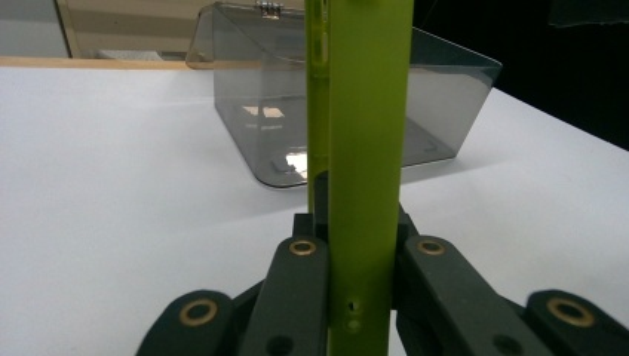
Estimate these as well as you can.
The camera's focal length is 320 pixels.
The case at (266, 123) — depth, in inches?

approximately 8.6 inches

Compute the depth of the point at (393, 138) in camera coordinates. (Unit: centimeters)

approximately 6.8 centimeters

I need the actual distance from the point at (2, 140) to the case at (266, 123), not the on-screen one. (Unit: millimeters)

approximately 200 millimeters

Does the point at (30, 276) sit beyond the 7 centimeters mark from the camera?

yes

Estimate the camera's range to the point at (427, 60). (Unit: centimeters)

approximately 35.3 centimeters

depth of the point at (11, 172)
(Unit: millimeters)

approximately 212 millimeters

